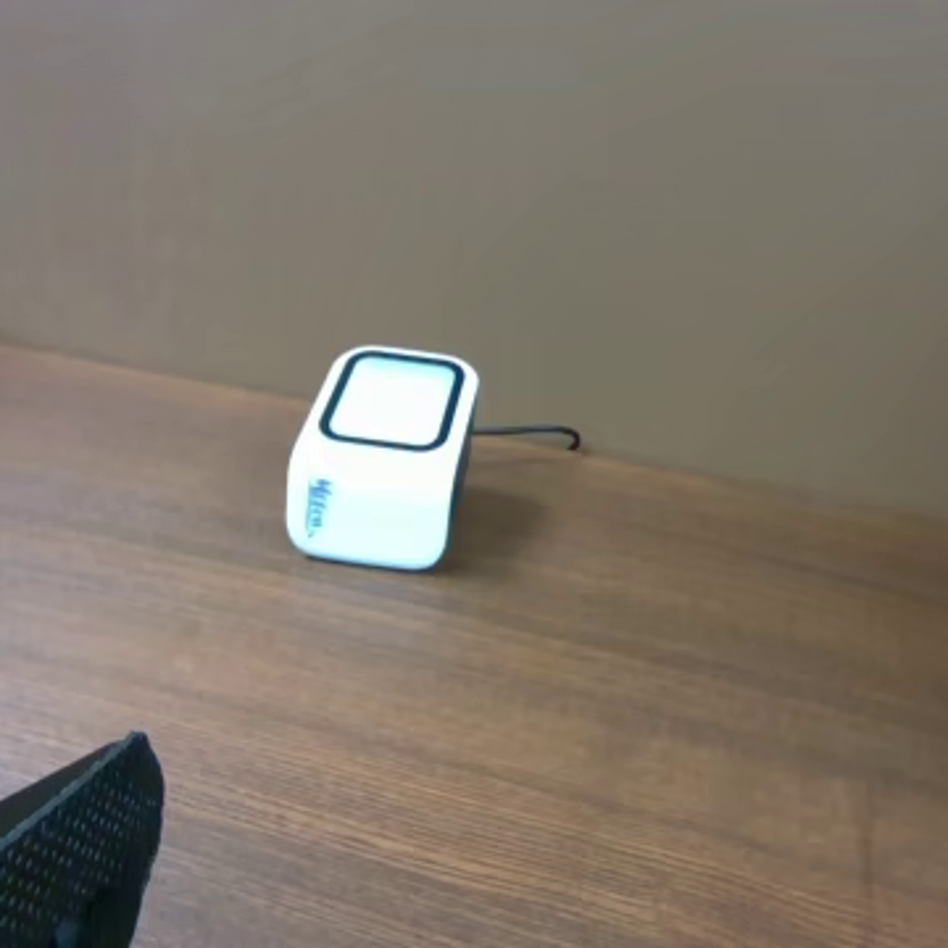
Q1. the scanner less than 200 millimetres from the end effector fingertips
(yes/no)
A1. no

